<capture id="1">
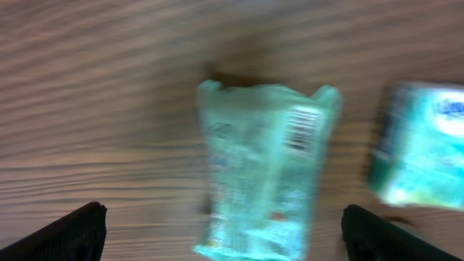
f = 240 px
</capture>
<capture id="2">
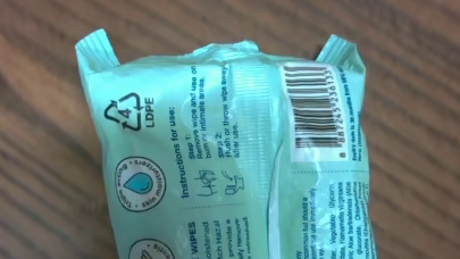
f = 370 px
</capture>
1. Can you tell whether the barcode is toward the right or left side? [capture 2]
Right
